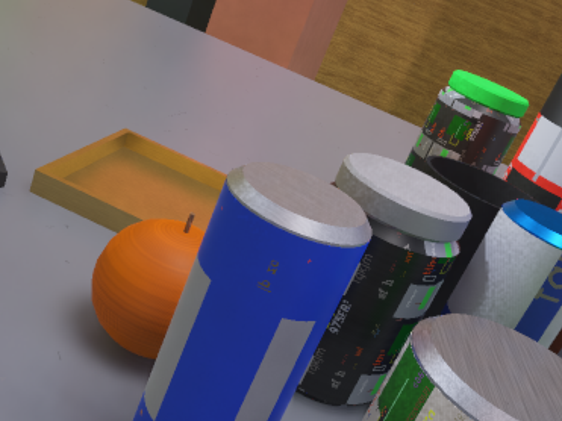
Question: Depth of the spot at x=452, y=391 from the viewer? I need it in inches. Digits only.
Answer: 7.6

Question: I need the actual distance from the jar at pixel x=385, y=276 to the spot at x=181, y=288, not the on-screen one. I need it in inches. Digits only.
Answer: 3.8

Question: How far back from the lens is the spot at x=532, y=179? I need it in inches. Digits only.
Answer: 20.4

